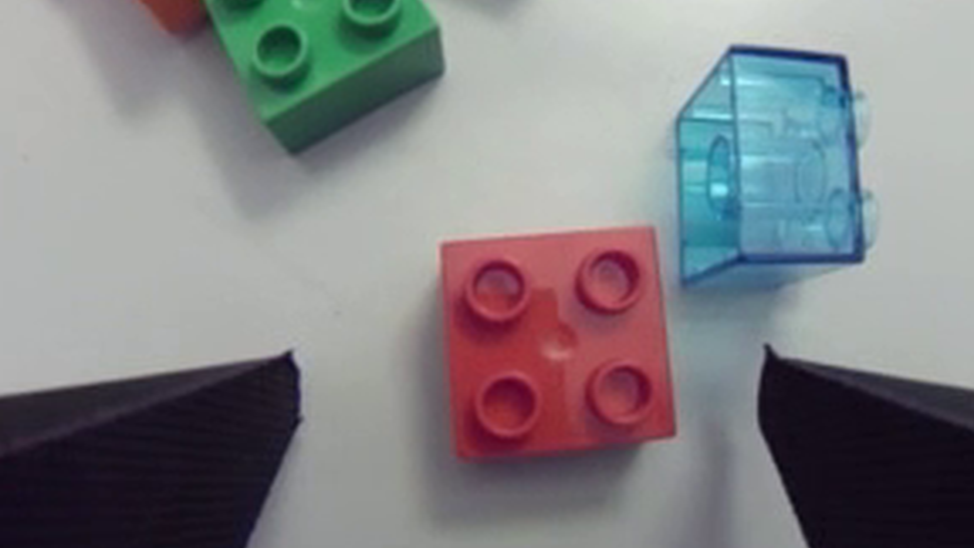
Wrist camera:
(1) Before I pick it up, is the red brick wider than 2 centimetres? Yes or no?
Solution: yes
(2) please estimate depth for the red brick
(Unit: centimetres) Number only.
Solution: 10.8
